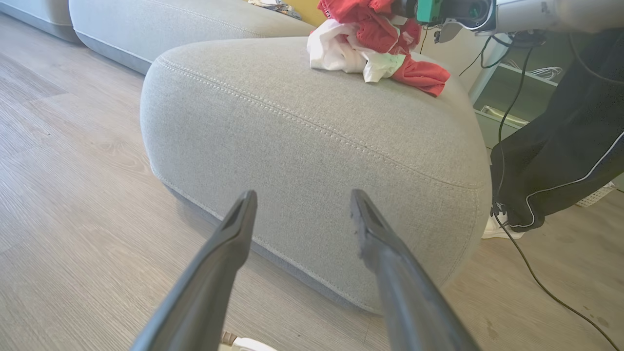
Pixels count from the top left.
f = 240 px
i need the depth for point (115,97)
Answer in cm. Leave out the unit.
88
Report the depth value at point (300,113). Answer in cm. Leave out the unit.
29
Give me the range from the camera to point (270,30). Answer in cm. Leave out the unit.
76
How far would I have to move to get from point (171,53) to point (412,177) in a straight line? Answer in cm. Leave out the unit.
39
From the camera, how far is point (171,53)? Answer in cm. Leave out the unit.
36
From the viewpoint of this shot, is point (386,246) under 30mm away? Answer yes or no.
No.
